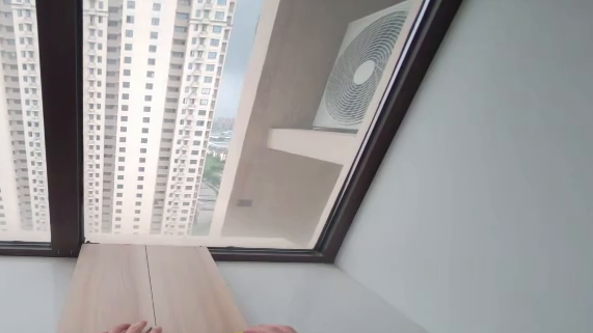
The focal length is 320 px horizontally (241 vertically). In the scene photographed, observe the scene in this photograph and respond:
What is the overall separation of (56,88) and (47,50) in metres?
0.082

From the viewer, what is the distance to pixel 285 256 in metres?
0.989

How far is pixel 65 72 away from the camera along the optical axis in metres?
0.581

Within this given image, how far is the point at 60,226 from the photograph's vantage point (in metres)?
0.626

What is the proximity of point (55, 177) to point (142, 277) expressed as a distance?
36.1 cm

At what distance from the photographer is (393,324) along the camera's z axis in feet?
2.506

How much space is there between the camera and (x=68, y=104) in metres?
0.590

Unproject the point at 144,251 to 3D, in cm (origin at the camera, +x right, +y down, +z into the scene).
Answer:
(-34.2, 26.5, 71.8)

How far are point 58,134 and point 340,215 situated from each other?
76.0 cm

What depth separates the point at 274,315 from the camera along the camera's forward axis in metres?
0.749

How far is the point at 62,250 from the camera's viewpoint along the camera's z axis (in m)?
0.651

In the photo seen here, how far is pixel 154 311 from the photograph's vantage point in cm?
50.0

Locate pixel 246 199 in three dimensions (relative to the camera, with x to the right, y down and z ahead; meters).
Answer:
(-0.232, 0.218, 1.819)

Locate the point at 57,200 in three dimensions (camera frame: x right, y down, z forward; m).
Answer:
(-0.515, 0.079, 0.618)

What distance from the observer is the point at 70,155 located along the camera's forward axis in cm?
61.6
